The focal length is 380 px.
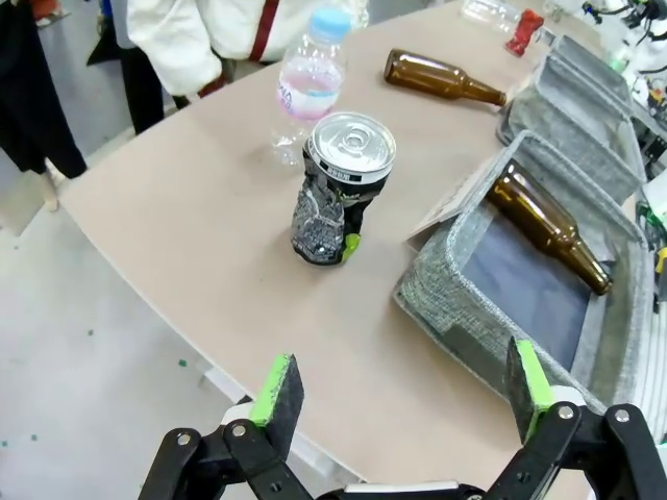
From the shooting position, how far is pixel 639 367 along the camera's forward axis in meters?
0.247

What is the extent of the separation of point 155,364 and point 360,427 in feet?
3.122

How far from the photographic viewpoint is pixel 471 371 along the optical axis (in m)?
0.290

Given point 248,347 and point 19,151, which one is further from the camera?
point 19,151

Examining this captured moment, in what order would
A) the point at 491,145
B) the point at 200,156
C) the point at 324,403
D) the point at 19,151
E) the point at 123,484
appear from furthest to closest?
the point at 19,151 > the point at 123,484 > the point at 491,145 > the point at 200,156 > the point at 324,403

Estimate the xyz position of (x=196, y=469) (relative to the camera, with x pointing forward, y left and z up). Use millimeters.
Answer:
(83, 36, -56)

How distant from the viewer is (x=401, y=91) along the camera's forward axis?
20.09 inches

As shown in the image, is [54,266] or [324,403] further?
[54,266]

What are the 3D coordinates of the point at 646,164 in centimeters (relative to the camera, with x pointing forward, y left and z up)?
(149.6, -169.0, 49.7)

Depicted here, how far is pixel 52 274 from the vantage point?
3.514 ft

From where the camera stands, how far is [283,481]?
2.89 inches

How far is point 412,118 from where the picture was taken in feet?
1.564

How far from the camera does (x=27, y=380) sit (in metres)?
0.872

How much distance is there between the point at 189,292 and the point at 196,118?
220 mm

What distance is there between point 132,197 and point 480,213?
36.2 cm

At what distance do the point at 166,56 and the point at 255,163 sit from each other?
1.116 ft

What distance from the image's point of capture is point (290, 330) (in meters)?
0.292

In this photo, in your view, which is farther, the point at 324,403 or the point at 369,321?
the point at 369,321

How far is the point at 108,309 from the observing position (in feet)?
3.479

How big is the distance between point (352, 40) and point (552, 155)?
0.385 meters

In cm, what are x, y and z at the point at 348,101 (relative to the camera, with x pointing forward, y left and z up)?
(46.7, -1.9, 20.2)

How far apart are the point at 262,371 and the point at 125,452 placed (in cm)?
92.4

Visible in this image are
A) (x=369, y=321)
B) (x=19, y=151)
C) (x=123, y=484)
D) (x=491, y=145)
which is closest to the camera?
(x=369, y=321)
